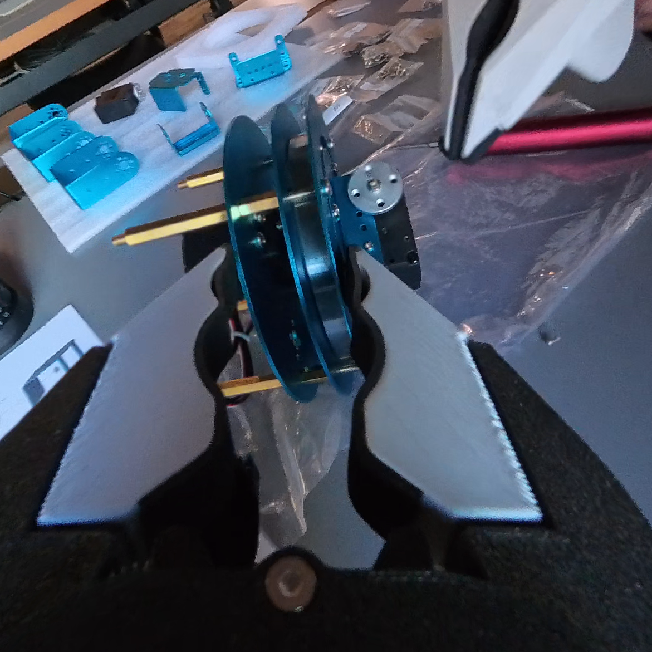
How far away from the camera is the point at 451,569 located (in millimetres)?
70

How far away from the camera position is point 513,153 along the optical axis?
0.27 meters

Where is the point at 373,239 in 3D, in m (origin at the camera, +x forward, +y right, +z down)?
(0.162, 0.016, -0.032)

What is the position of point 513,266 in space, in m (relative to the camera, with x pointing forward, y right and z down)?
(0.232, 0.094, -0.031)

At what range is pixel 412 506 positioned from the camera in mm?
70

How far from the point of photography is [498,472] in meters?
0.07

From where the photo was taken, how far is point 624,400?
0.18m

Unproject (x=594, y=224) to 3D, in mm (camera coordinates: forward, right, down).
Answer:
(234, 135, -53)

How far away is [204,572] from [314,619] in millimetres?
14

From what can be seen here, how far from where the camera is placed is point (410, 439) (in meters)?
0.08

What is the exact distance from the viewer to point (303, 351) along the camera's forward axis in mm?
151

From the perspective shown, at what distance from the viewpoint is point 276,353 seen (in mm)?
142

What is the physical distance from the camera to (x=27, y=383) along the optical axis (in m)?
0.27

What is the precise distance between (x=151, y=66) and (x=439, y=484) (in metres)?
0.63

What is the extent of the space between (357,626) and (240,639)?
12 millimetres
